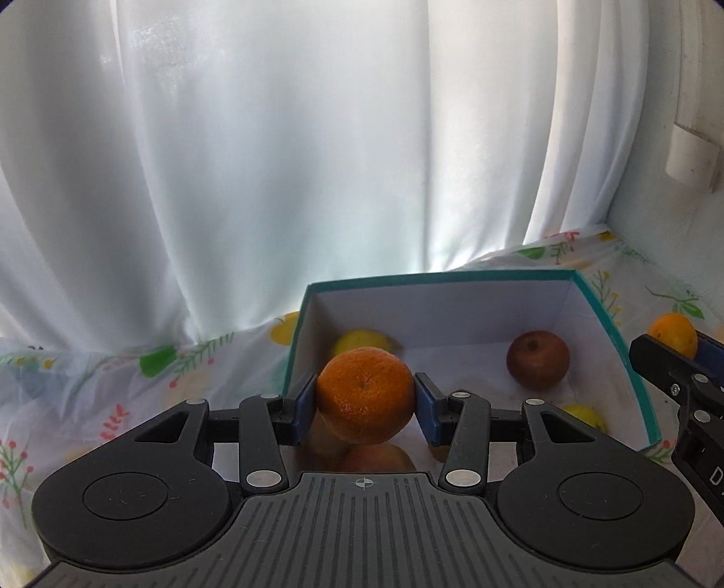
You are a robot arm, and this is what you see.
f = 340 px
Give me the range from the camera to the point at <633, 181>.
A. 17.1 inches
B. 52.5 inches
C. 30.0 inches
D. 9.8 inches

A.

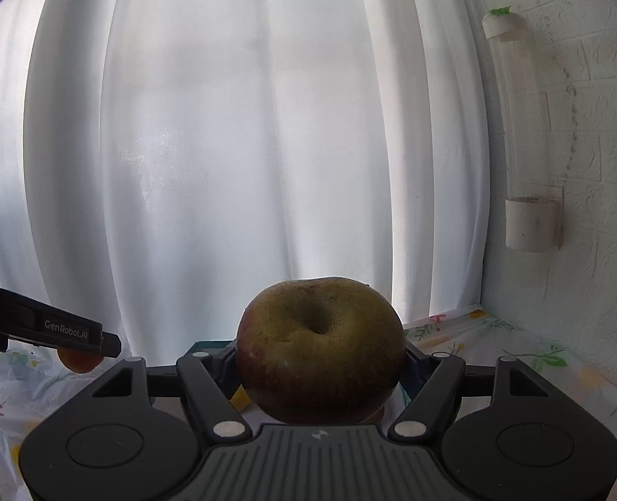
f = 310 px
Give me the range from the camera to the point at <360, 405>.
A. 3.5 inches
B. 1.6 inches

A.

